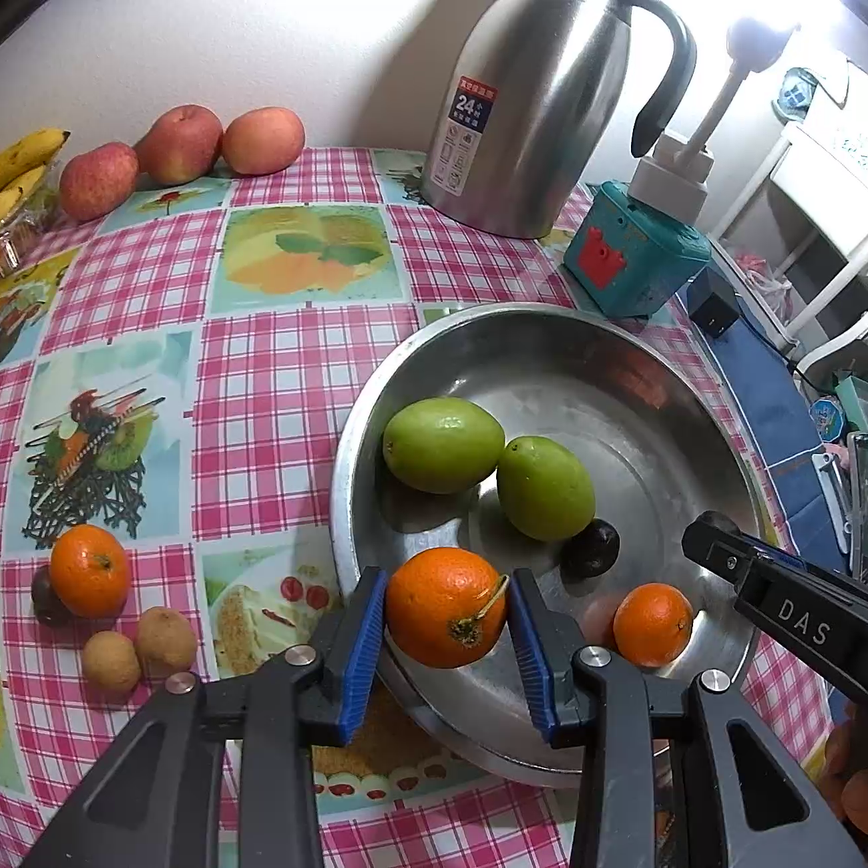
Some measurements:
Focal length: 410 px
Between the metal bowl at 570,378 and the fruit at 441,444, the more distant from the lens is the metal bowl.
The orange at 437,598 sits 4.0 inches from the camera.
The real width of the fruit at 441,444 is roughly 1.8 inches.
